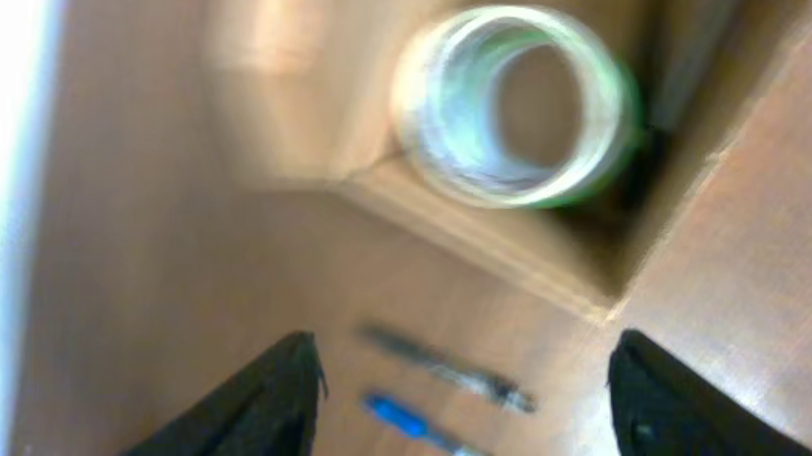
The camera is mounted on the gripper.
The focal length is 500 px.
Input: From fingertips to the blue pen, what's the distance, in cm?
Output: 34.4
